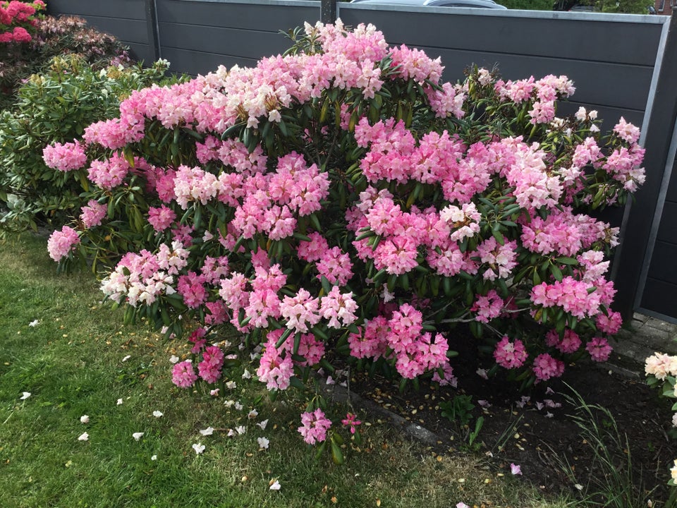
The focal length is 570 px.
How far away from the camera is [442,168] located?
244cm

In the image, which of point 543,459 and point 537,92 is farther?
point 537,92

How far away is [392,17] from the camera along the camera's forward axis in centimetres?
441

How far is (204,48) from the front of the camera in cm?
634

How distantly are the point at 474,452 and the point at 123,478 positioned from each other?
156 centimetres

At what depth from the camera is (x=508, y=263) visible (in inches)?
93.2

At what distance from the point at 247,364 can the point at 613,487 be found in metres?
1.92

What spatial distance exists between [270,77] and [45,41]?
5849 millimetres

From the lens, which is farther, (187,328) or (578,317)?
(187,328)

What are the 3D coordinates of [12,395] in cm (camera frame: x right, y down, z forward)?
(-171, 74, 298)

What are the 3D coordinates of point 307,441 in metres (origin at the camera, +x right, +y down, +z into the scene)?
(-0.14, 0.82, 2.51)

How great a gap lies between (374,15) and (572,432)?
11.1ft

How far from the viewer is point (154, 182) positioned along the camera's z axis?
9.82ft

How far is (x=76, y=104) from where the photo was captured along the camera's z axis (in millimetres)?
3959

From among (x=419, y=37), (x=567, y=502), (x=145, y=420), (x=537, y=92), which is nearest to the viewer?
(x=567, y=502)

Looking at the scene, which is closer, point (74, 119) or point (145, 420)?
point (145, 420)

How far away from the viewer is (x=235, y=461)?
8.44ft

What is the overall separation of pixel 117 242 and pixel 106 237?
104mm

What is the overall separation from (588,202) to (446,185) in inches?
55.1

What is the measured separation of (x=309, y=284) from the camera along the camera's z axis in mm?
2732

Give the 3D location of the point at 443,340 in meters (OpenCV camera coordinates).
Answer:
(0.44, 0.36, 2.37)

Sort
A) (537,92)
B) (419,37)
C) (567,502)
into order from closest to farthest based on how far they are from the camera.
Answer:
(567,502) → (537,92) → (419,37)

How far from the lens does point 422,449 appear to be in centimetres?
260
